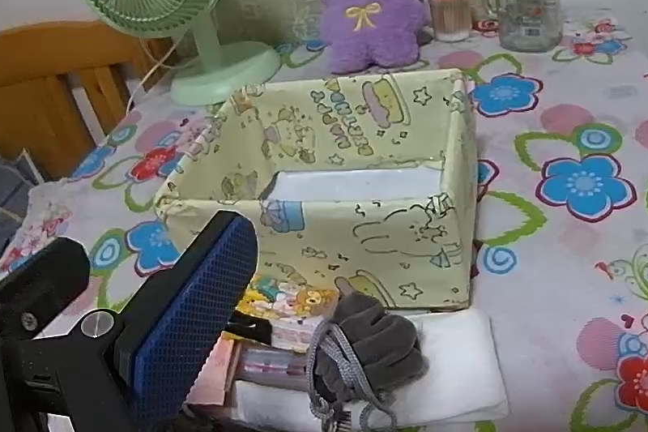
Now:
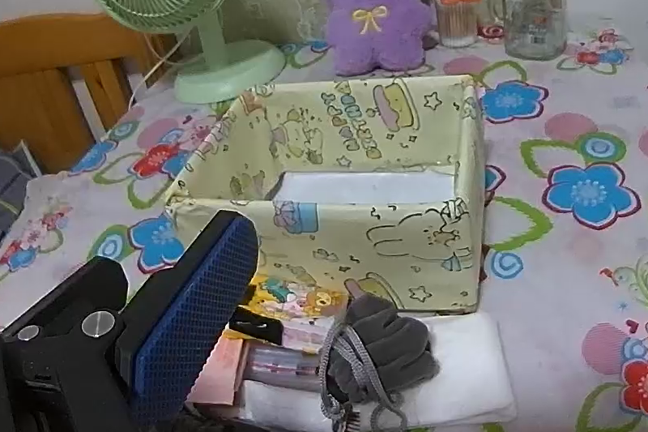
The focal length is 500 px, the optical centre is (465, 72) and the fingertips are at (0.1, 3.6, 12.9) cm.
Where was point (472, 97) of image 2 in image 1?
[461, 91]
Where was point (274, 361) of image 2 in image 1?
[266, 361]
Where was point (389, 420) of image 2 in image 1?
[379, 419]
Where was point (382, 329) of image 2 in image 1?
[369, 326]
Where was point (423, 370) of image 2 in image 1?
[411, 368]
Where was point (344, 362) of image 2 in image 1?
[331, 361]
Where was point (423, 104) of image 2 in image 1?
[412, 100]
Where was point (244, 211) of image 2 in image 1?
[240, 211]
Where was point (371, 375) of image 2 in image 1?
[358, 373]
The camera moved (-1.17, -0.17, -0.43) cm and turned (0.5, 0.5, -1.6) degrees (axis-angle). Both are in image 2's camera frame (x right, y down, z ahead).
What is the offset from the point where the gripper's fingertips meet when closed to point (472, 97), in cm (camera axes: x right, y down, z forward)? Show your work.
Match in image 1: (461, 91)
Lens distortion: small
Without the rotation = (461, 91) rotated by (-0.5, -0.5, 1.6) degrees = (456, 95)
Shift in x = 456 − 472 = -16 px
Pixels from centre = 456 − 465 = -9 px
Depth = (focal length × move right − pixels from centre × move ahead) / shift = (500 × (-1.17) − (-9) × (-0.43)) / (-16) = (-585 − 3.87) / (-16) = -588.87 / (-16) = 36.8 cm
Right of the camera = (x − centre x) × depth / focal length = (472 − 465) × 36.8 / 500 = 0.5 cm
Down from the camera = (y − centre y) × depth / focal length = (97 − 72) × 36.8 / 500 = 1.8 cm
From the fingertips = (right, down, depth) − fingertips = (0.5, 1.8, 36.8) − (0.1, 3.6, 12.9) = (0.4, -1.8, 23.9) cm
Between the fingers? no
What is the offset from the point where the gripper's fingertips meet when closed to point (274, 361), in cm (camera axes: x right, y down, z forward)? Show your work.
Match in image 1: (266, 361)
Lens distortion: too large to triangulate
Depth by eye ≈ 24.7 cm
Right of the camera ≈ -11.4 cm
Down from the camera ≈ 17.3 cm
From the fingertips = (right, down, depth) − fingertips = (-11.4, 17.3, 24.7) − (0.1, 3.6, 12.9) = (-11.5, 13.7, 11.8) cm
Between the fingers? no
